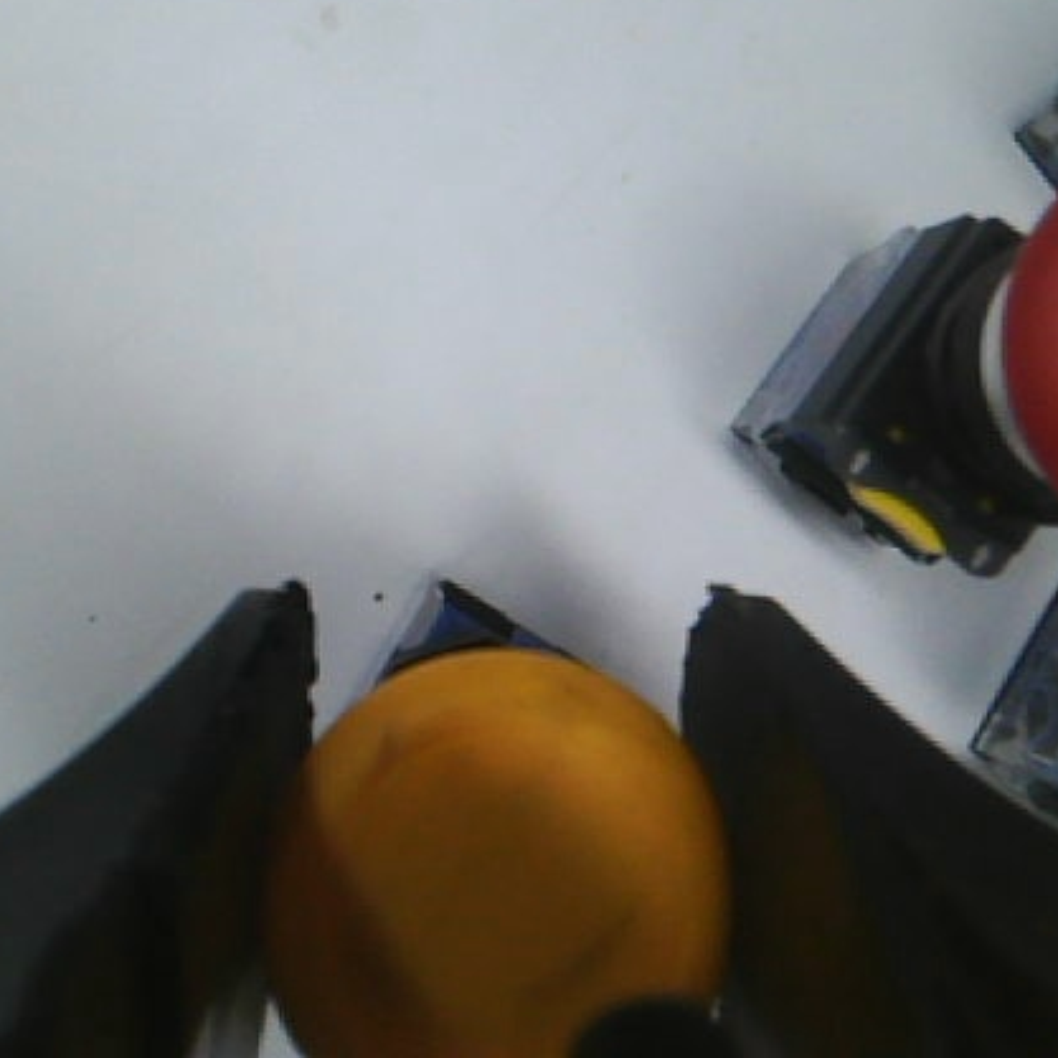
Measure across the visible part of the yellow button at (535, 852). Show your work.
Real size ≈ 3.6 cm
Opposite edges: (280, 852), (724, 852)
Size in the image = 724 − 280 = 444 px
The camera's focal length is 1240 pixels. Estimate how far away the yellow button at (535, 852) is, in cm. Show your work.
Distance from the camera = focal length × real size / size in the image = 1240 × 3.6 / 444 = 10.1 cm
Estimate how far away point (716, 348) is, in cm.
18.3
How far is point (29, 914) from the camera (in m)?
0.067
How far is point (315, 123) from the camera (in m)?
0.177
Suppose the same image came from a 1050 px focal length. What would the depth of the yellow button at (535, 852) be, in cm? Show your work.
Distance from the camera = focal length × real size / size in the image = 1050 × 3.6 / 444 = 8.5 cm
